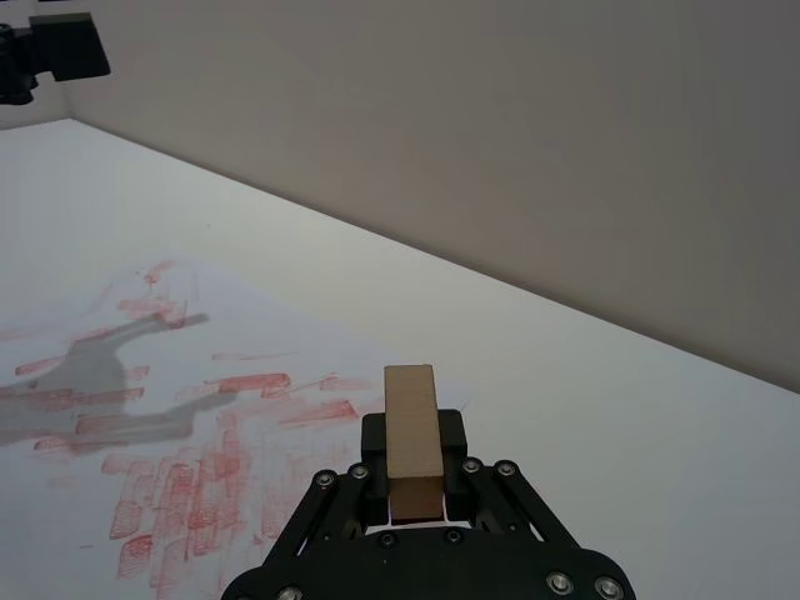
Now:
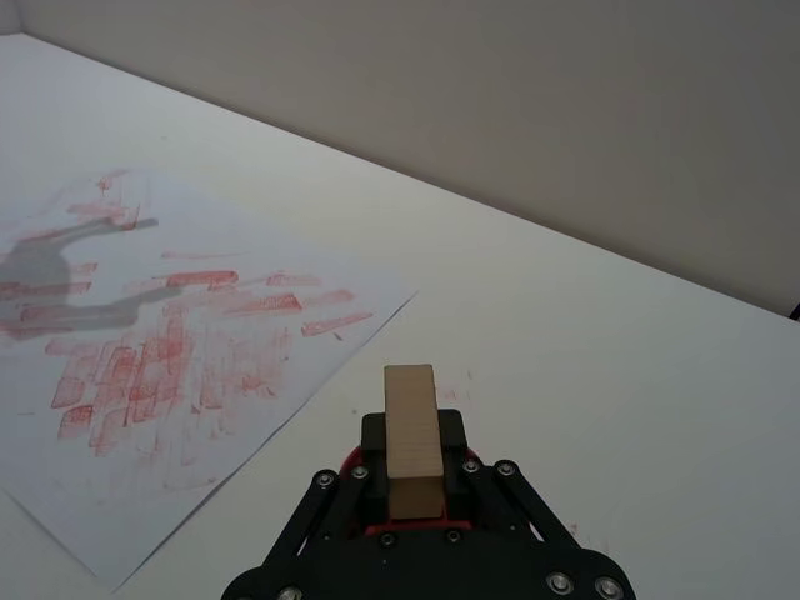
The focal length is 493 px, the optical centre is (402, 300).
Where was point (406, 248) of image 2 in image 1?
[456, 344]
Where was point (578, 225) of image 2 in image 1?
[626, 314]
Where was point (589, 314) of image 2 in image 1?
[651, 417]
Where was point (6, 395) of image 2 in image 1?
[64, 523]
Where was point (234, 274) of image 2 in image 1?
[286, 377]
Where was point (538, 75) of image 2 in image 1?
[582, 170]
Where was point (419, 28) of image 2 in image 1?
[461, 123]
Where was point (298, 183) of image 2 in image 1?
[341, 272]
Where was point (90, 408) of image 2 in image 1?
[149, 538]
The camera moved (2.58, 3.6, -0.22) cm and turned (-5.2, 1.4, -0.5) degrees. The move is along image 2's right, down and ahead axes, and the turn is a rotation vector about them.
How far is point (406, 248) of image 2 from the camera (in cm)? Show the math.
Match in image 1: (456, 344)
Lens distortion: small
Corrected for the turn = (456, 344) rotated by (5.2, -1.4, 0.5) degrees = (443, 300)
Parallax in y = 300 − 248 = 52 px
Pixels from centre = 300 − 300 = 0 px
Depth = (focal length × move down − pixels from centre × move ahead) / parallax = (493 × 3.6 − 0 × (-0.22)) / 52 = (1774.8 − 0) / 52 = 1774.8 / 52 = 34.1 cm
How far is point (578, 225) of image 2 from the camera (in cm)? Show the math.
Match in image 1: (626, 314)
Lens distortion: small
Corrected for the turn = (626, 314) rotated by (5.2, -1.4, 0.5) degrees = (612, 271)
Parallax in y = 271 − 225 = 46 px
Pixels from centre = 271 − 300 = -29 px
Depth = (focal length × move down − pixels from centre × move ahead) / parallax = (493 × 3.6 − (-29) × (-0.22)) / 46 = (1774.8 − 6.38) / 46 = 1768.42 / 46 = 38.4 cm
